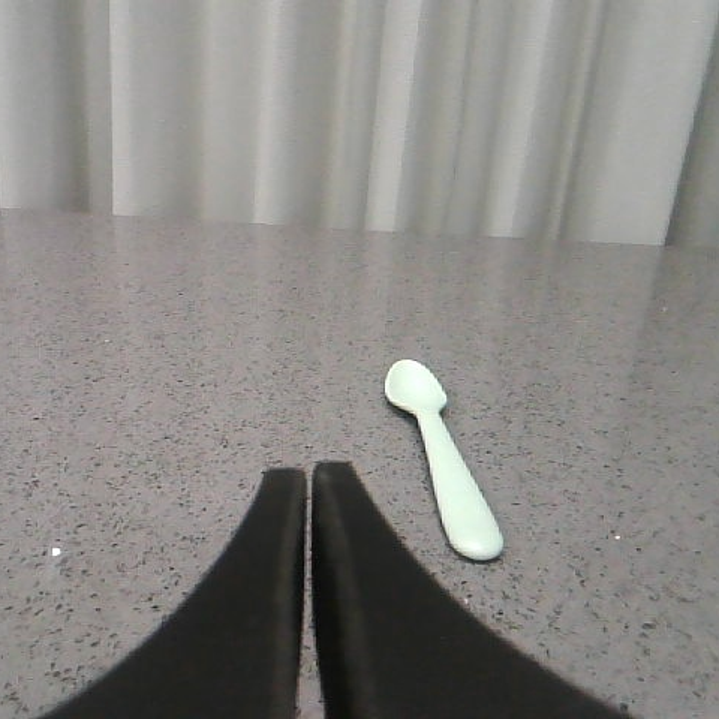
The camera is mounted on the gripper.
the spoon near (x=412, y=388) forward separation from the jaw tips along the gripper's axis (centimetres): 26
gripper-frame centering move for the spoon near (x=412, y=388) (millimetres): 63 to the right, then 106 down
